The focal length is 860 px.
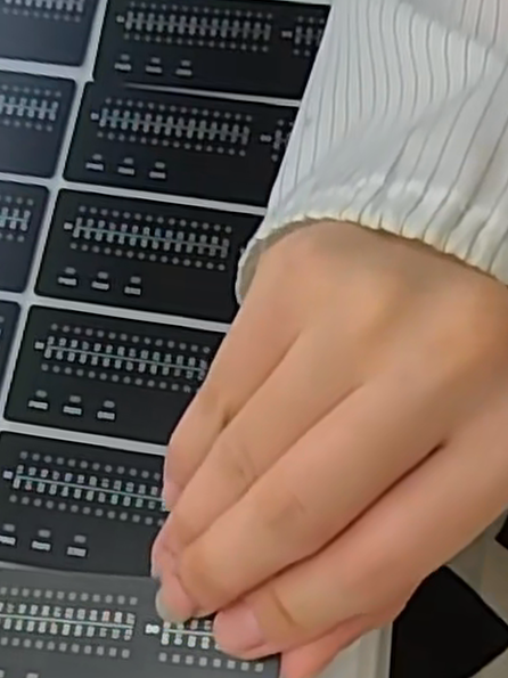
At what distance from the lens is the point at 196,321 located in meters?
0.255

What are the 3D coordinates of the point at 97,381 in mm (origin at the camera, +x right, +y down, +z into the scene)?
(-46, 12, 250)

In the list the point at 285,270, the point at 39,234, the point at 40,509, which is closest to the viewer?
the point at 285,270

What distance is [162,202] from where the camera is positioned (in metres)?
0.267

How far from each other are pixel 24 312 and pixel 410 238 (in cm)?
12.7

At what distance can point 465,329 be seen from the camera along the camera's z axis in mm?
159

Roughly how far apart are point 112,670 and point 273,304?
0.100 metres

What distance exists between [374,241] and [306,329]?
0.025m

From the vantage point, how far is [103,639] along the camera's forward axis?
21.1 cm

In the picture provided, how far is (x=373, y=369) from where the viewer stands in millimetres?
165

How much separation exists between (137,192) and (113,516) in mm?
100

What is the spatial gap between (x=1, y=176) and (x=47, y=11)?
6.2 centimetres

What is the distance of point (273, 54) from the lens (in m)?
0.284

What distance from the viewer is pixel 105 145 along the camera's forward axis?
275 millimetres

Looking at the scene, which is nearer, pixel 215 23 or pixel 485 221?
pixel 485 221

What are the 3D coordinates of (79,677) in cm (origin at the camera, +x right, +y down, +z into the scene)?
(-4.3, 8.4, 20.9)

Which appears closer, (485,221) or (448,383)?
(448,383)

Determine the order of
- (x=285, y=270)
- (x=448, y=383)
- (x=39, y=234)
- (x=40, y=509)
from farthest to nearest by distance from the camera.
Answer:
(x=39, y=234)
(x=40, y=509)
(x=285, y=270)
(x=448, y=383)

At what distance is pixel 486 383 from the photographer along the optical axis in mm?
160

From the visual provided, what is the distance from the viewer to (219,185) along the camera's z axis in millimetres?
269

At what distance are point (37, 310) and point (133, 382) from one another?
37 millimetres

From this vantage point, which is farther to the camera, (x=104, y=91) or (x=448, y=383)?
(x=104, y=91)

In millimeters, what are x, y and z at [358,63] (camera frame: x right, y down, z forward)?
(28, -74, 236)
